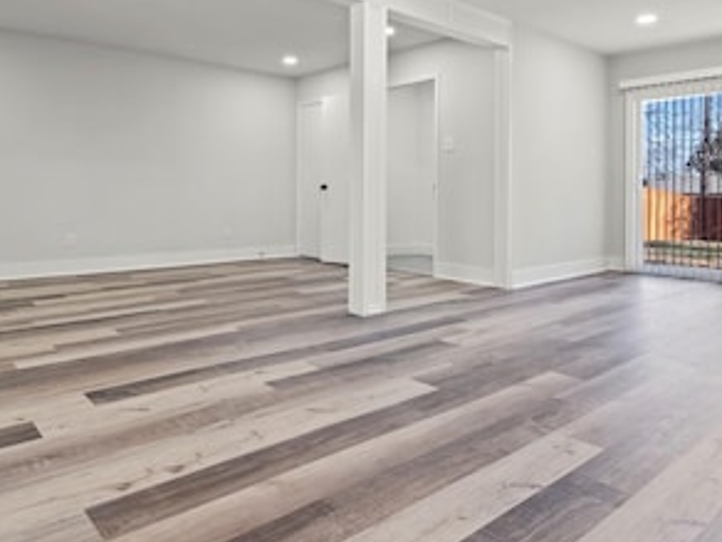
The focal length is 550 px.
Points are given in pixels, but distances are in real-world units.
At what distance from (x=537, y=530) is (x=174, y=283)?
4.78 metres

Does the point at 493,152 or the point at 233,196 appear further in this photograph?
the point at 233,196

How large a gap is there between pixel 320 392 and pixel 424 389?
51 cm

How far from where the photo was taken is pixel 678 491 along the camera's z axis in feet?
6.37

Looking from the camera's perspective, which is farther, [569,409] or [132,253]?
[132,253]

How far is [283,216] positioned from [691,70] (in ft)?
17.8

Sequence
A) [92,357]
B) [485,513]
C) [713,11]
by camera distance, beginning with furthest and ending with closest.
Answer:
1. [713,11]
2. [92,357]
3. [485,513]

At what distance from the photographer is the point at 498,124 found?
5666 mm

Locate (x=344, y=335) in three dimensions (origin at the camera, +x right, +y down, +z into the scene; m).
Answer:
(-0.13, 0.40, 3.78)

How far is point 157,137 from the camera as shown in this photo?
6741 millimetres

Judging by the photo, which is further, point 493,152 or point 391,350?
point 493,152

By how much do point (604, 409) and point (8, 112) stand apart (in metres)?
6.21

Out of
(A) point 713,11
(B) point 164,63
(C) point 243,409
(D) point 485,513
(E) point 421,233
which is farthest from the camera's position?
(E) point 421,233

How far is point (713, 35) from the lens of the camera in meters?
6.01

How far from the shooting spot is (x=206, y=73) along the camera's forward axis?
706 cm

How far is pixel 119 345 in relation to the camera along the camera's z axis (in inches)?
135

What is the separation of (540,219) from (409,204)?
10.4 feet

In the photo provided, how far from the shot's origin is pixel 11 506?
172cm

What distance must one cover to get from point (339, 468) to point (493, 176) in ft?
14.4

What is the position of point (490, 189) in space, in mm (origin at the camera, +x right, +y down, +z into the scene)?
(1339, -898, 5821)

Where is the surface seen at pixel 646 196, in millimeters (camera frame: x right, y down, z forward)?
(3489, -968, 6944)

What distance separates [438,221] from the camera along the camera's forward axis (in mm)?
6386

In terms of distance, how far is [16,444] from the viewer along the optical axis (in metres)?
2.11
